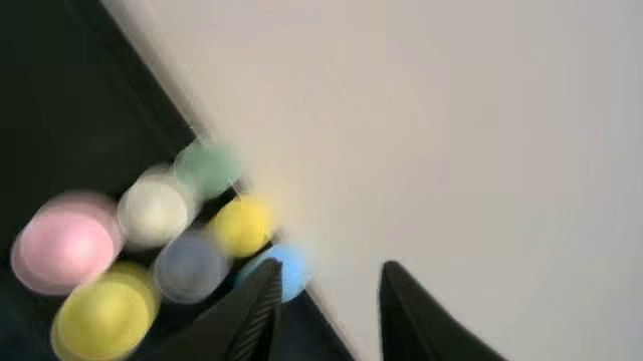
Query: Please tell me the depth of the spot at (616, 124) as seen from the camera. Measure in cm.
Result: That's 36.5 cm.
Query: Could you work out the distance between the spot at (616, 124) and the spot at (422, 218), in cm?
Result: It's about 23.8 cm.
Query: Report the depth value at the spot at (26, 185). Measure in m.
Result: Its depth is about 0.366 m.
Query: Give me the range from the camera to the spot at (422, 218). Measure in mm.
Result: Roughly 442 mm.
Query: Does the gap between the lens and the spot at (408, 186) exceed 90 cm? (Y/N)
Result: N
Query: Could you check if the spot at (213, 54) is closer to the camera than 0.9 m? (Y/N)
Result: Y
